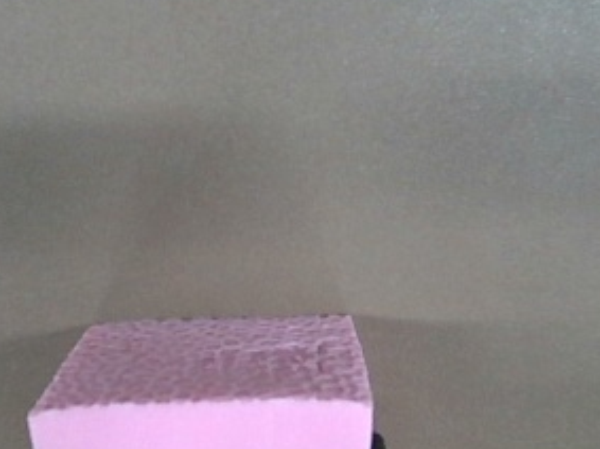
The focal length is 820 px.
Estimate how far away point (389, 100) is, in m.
0.183
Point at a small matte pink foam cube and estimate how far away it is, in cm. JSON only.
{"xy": [230, 405], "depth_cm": 13.3}
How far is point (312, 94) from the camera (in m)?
0.183
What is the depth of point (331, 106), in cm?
18.4
